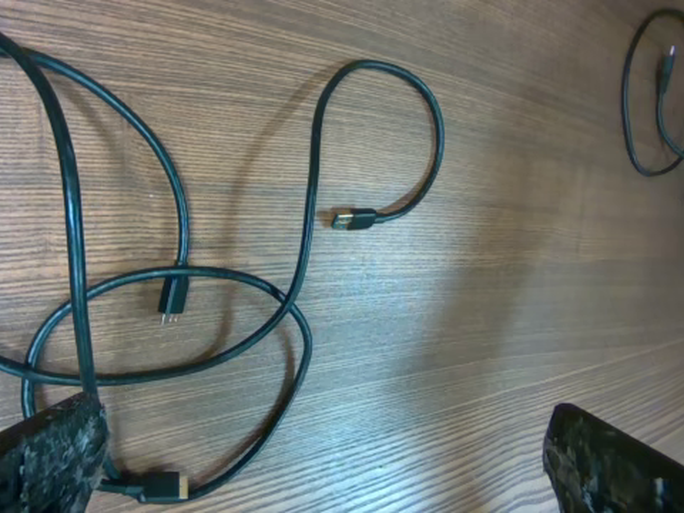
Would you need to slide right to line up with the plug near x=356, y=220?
Yes
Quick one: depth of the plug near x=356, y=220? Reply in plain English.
Close to 31.4 centimeters.
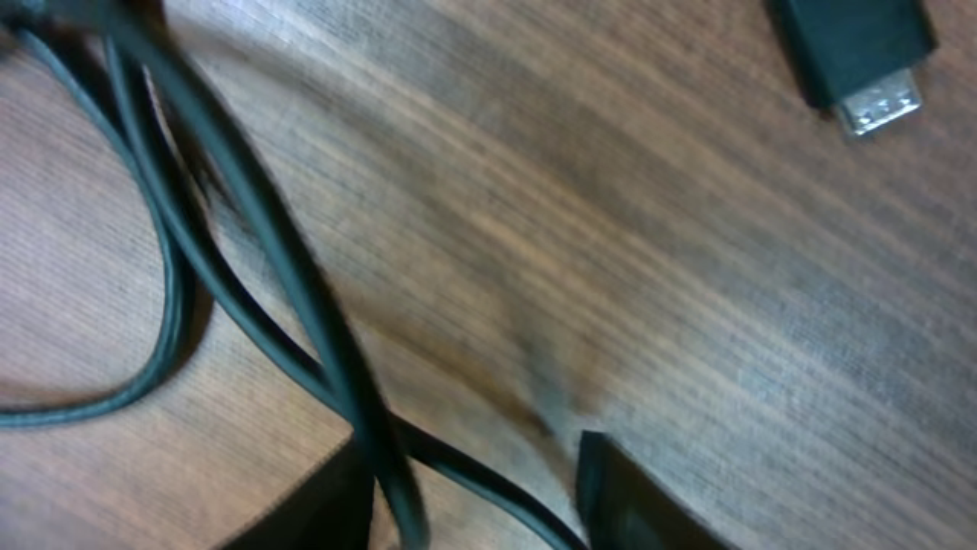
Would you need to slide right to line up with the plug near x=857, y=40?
Yes
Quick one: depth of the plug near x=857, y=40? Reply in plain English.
Close to 7.3 centimeters.
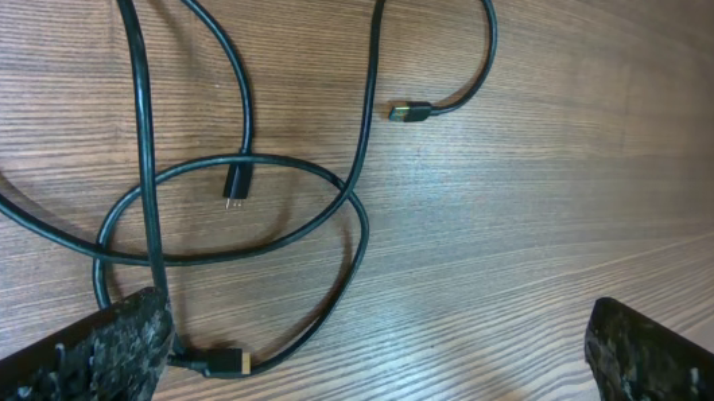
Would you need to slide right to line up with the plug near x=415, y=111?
Yes
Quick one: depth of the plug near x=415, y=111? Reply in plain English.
Close to 30.8 centimeters.
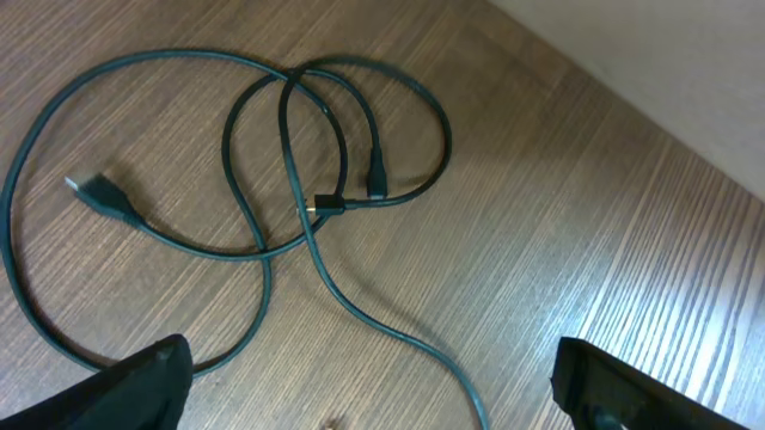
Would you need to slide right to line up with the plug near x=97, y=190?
No
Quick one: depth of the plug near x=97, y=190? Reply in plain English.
Close to 26.6 centimeters.
